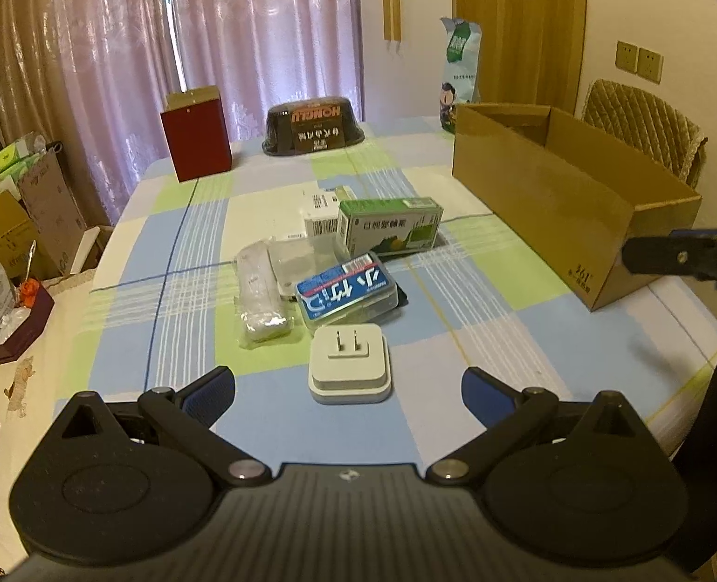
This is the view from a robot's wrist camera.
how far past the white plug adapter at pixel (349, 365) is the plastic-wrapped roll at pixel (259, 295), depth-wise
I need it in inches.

2.7 in

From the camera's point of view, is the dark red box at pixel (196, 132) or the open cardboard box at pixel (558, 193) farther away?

the dark red box

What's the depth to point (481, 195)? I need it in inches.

18.9 in

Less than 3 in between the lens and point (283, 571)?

yes

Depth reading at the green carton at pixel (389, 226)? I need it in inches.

14.1 in

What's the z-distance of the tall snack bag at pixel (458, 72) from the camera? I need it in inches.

23.5 in

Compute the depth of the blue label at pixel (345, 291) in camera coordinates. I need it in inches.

11.8 in

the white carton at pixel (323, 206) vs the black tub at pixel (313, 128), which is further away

the black tub

